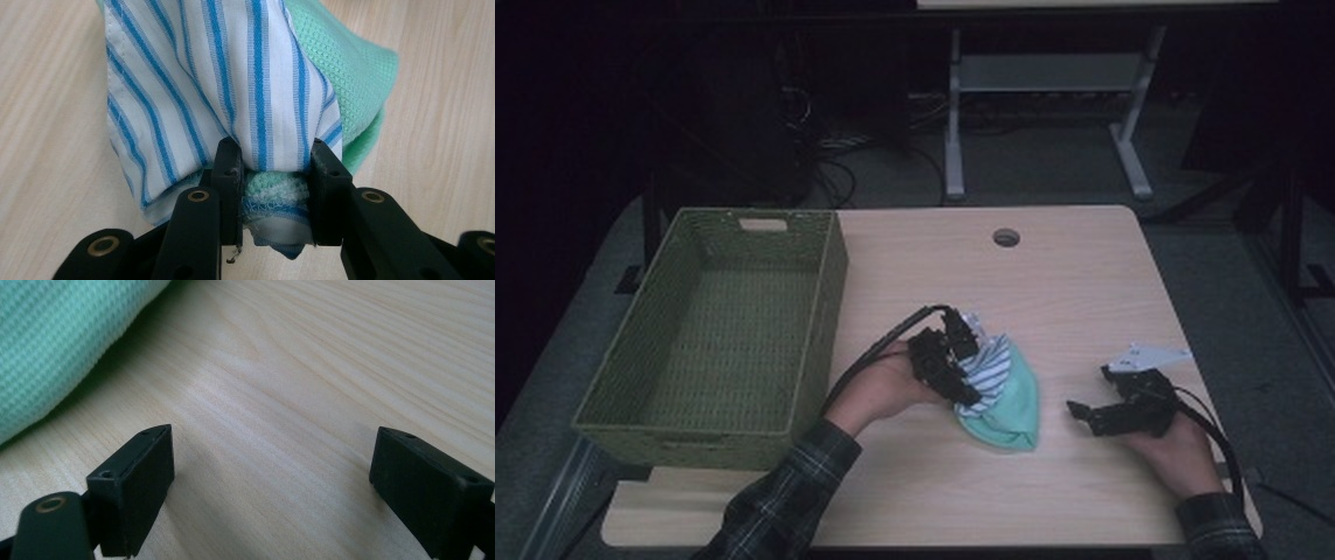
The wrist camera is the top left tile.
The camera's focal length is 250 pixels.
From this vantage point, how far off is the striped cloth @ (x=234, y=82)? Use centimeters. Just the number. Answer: 8.3
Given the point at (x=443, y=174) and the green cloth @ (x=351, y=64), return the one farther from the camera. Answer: point at (x=443, y=174)
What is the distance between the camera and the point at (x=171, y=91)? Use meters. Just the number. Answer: 0.099
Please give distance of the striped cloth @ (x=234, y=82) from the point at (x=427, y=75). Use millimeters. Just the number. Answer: 160
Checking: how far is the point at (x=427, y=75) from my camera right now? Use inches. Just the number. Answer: 6.8
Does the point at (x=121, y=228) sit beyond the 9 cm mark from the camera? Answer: yes
